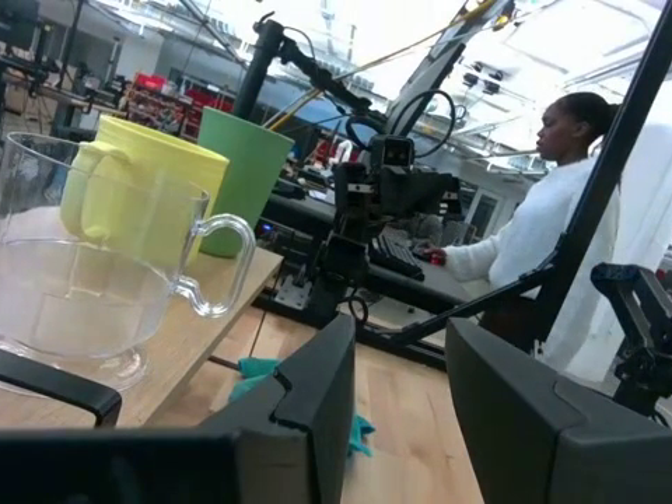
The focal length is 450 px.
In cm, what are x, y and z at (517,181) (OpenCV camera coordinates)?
(201.1, -78.4, 492.0)

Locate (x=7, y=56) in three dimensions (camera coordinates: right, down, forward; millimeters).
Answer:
(-2545, -1518, 3649)

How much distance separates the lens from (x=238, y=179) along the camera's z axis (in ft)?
1.383

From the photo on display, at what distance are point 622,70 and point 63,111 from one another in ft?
17.192

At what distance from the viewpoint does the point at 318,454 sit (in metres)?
0.062

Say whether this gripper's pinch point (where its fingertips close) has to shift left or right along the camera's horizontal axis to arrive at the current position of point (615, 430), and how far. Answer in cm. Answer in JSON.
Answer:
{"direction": "right", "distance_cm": 1.9}

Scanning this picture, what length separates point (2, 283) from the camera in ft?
0.560

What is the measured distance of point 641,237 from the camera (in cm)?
366.5

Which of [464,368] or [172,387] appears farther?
[172,387]

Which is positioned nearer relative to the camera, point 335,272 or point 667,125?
point 335,272

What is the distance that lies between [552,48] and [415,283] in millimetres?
4878

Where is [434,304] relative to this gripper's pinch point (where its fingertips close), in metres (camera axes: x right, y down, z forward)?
(0.156, 0.071, 0.672)

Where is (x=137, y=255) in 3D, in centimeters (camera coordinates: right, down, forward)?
(-7.6, 0.1, 17.8)

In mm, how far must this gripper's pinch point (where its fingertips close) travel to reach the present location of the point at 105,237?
119

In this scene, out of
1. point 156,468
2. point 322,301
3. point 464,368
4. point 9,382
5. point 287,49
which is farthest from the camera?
point 287,49

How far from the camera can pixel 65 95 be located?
3.937 meters

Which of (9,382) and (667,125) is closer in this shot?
(9,382)

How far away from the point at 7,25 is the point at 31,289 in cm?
452.7

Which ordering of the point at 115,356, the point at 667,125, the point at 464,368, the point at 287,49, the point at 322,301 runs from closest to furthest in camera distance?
the point at 464,368 → the point at 115,356 → the point at 322,301 → the point at 287,49 → the point at 667,125

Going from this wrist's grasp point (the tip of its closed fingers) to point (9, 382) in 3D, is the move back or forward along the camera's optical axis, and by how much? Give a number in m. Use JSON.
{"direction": "forward", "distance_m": 0.038}

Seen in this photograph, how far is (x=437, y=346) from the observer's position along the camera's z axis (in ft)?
2.185

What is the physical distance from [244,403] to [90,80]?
196.90 inches

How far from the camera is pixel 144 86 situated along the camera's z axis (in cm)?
453.7

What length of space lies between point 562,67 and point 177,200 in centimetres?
542.7

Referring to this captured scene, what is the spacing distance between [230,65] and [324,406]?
16.628 ft

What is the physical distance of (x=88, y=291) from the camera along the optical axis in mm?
175

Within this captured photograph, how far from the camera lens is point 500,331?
80.1cm
